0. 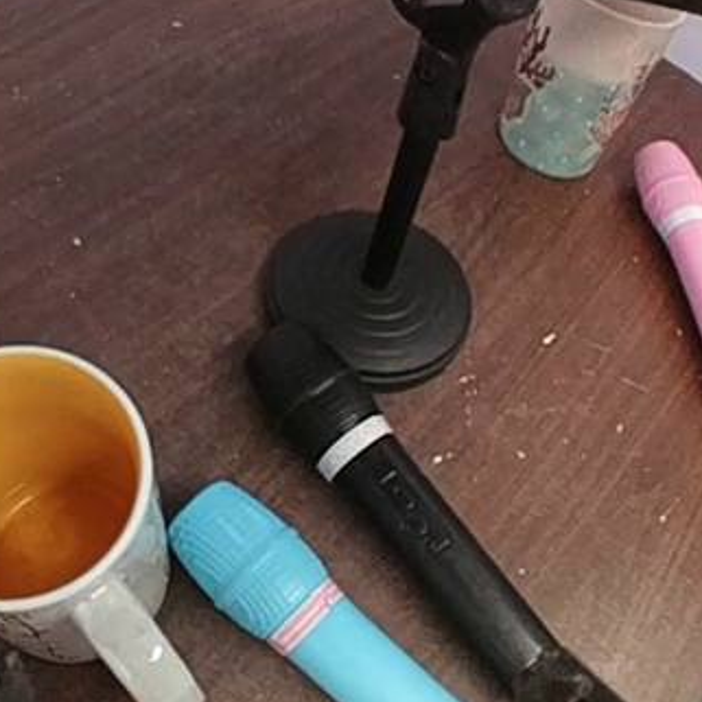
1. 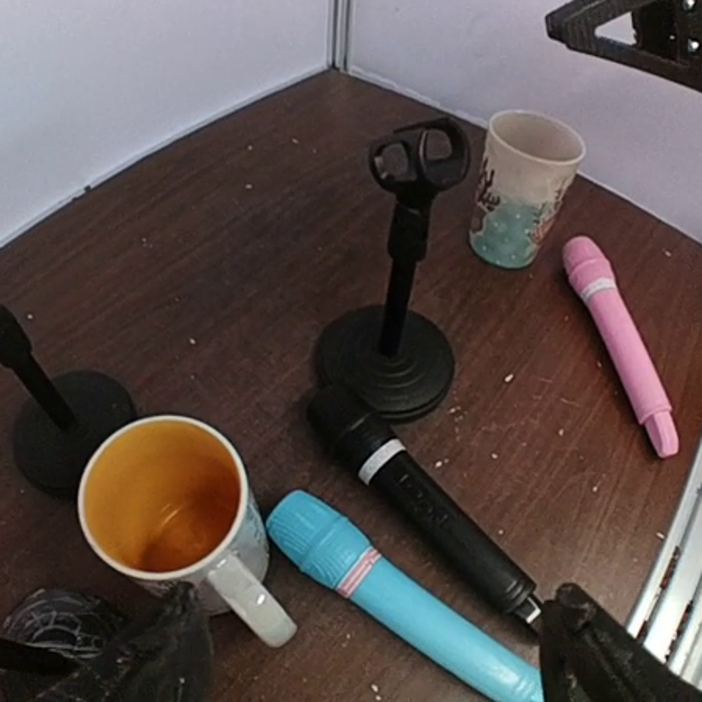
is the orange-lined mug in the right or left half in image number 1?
left
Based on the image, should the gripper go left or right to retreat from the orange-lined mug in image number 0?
right
